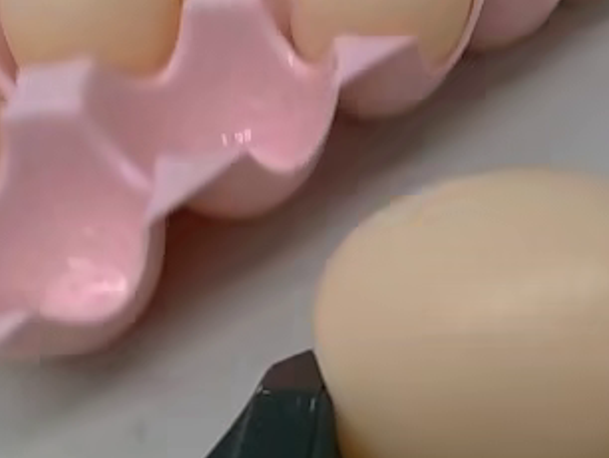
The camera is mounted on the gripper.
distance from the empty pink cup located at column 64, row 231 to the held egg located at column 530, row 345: 11 centimeters.
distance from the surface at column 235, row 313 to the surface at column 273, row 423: 8 centimeters.
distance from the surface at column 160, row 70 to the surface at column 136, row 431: 8 centimeters.
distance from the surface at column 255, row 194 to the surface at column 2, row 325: 5 centimeters.
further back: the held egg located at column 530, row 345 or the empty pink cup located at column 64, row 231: The empty pink cup.
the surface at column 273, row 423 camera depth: 8 centimeters.
